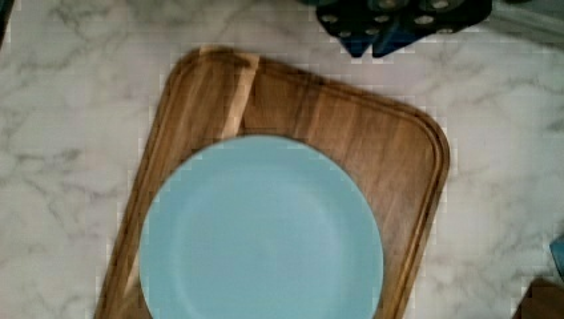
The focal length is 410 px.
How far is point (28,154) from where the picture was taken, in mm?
479 mm
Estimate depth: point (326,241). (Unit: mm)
435 mm
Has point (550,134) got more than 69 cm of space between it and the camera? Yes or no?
no
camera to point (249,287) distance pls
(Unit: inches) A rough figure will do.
17 in
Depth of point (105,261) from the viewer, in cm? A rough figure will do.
47 cm
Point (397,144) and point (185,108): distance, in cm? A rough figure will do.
23 cm
